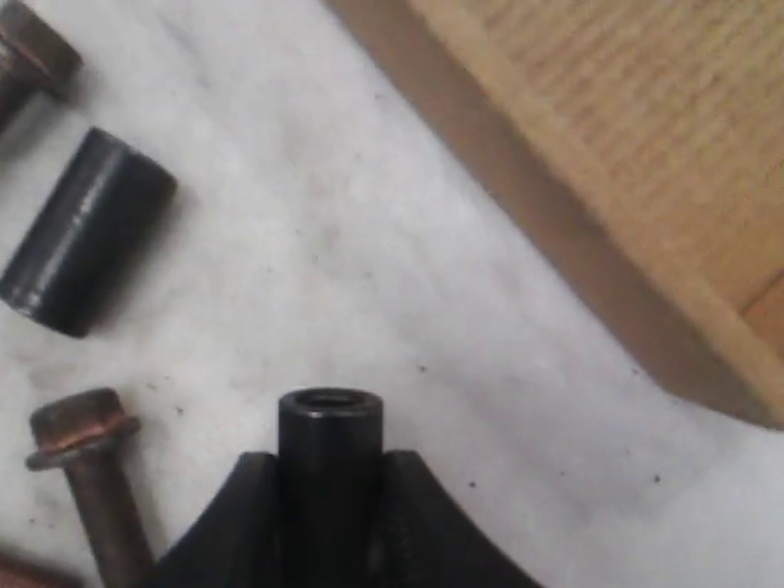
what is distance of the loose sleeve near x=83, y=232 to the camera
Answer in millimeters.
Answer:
117 millimeters
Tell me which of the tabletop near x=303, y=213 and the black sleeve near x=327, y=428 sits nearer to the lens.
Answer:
The black sleeve
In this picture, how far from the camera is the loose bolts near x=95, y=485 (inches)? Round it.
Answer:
5 inches
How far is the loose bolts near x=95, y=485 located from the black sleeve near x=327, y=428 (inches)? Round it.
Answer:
2 inches
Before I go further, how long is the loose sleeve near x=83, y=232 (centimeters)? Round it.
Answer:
3 centimeters
